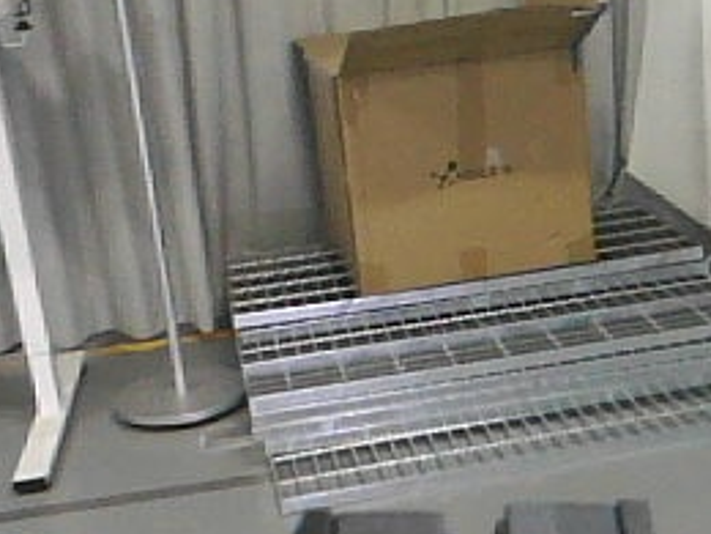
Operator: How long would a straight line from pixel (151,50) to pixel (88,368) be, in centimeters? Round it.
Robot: 72 cm.
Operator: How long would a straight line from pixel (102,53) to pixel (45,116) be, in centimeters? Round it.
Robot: 19 cm.
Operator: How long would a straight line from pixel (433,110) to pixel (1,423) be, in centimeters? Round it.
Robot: 110 cm.
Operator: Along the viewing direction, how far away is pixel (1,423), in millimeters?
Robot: 2839 mm.
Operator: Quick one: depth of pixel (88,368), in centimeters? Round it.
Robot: 308 cm.
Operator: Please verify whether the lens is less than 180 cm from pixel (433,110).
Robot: No.
